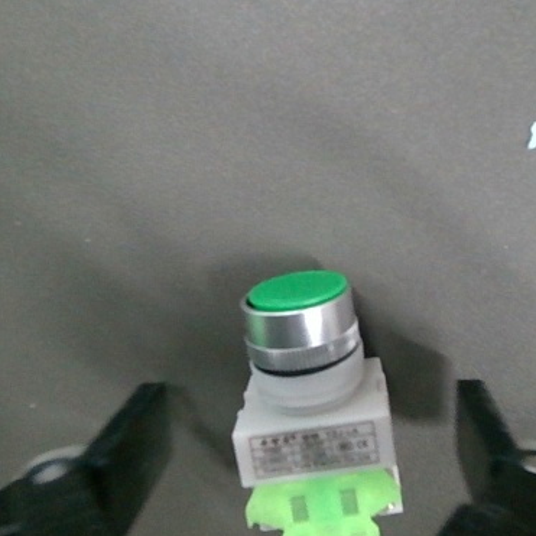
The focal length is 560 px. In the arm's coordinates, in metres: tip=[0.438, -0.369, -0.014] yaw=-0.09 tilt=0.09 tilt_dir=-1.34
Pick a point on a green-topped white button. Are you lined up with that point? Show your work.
Green-topped white button: at (312, 399)
Spot straight below the gripper: (314, 424)
Gap right in the picture ≈ 0.001 m
Gap up in the picture ≈ 0.025 m
Picture right, in the arm's axes = (cos(yaw), sin(yaw)) = (cos(-0.09), sin(-0.09)) = (0.996, -0.090)
Picture up, in the arm's axes = (-sin(yaw), cos(yaw)) = (0.090, 0.996)
Move = gap right × picture right + gap up × picture up = 0.001 × (0.996, -0.090) + 0.025 × (0.090, 0.996) = (0.003, 0.025) m
Target = tip + move = (0.438, -0.369) + (0.003, 0.025) = (0.441, -0.344) m
Distance to move = √(0.003² + 0.025²) = 0.025 m
Lined up (within 0.02 m)? 0.025 ≥ 0.02, so no
